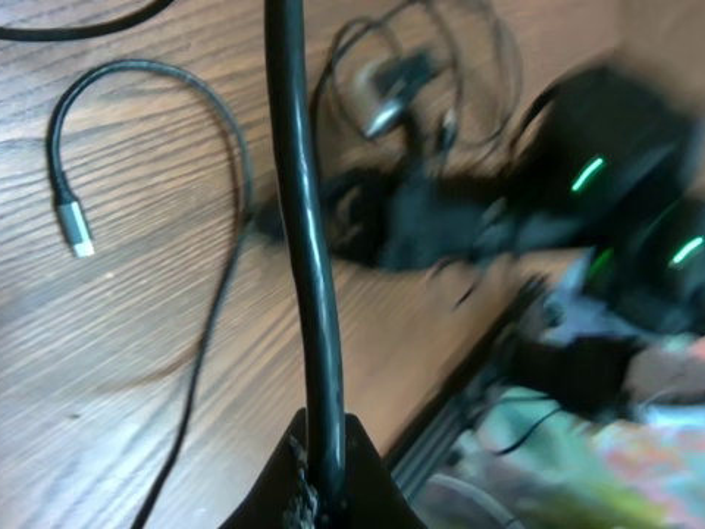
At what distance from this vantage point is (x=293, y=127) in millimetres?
68

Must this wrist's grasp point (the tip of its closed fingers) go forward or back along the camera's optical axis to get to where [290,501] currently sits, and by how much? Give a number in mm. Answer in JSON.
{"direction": "back", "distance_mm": 35}

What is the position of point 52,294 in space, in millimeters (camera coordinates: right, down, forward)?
(-149, 15, 230)

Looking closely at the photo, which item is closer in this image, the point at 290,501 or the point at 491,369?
the point at 290,501

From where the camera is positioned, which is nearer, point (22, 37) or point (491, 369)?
point (22, 37)

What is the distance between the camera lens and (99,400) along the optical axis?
0.253m

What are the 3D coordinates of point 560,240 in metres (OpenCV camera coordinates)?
(0.122, -0.014, 0.285)

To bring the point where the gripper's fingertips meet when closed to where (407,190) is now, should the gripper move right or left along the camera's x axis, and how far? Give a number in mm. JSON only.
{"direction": "right", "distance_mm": 35}

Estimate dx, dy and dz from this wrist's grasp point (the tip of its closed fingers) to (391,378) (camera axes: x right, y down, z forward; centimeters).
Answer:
(4.1, 7.3, 35.7)

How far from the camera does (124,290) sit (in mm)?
256

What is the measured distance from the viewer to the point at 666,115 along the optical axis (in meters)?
0.217

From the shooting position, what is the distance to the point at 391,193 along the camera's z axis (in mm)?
268

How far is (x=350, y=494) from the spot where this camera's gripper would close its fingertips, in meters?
0.032

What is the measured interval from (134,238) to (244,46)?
0.137 m

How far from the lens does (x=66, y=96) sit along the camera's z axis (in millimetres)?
224

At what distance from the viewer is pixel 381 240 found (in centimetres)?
27.2

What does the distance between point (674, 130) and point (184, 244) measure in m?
0.255

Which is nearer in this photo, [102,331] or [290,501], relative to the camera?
[290,501]

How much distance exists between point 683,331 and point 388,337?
230mm

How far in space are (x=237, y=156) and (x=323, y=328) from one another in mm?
252

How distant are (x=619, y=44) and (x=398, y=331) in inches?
27.28

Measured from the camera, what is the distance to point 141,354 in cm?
26.8

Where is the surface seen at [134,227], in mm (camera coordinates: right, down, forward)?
(-120, -21, 256)

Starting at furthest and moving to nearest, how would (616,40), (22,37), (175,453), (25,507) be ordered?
(616,40) → (175,453) → (25,507) → (22,37)

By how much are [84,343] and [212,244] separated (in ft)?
0.297

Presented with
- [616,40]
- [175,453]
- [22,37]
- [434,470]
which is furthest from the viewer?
[616,40]

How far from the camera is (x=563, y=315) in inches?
26.27
